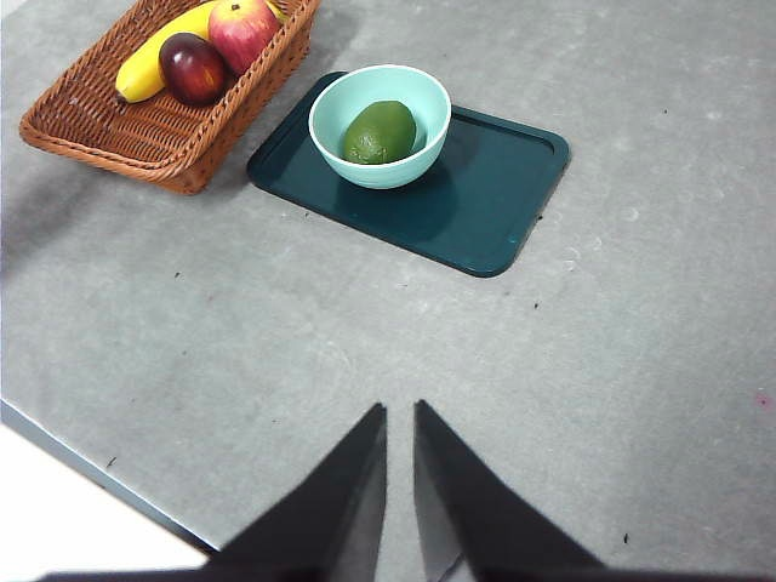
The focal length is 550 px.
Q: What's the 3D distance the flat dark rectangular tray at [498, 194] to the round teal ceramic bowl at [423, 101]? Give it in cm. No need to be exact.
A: 11 centimeters
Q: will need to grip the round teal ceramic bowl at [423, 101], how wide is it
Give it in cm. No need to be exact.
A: 12 centimeters
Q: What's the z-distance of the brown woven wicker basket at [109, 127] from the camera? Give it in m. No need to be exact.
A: 0.56 meters
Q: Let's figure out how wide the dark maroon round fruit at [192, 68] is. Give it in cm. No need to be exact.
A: 6 centimeters
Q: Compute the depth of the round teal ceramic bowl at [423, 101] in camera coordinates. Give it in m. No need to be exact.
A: 0.48 meters
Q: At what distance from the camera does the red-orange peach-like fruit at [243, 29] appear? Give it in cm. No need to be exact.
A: 52 centimeters
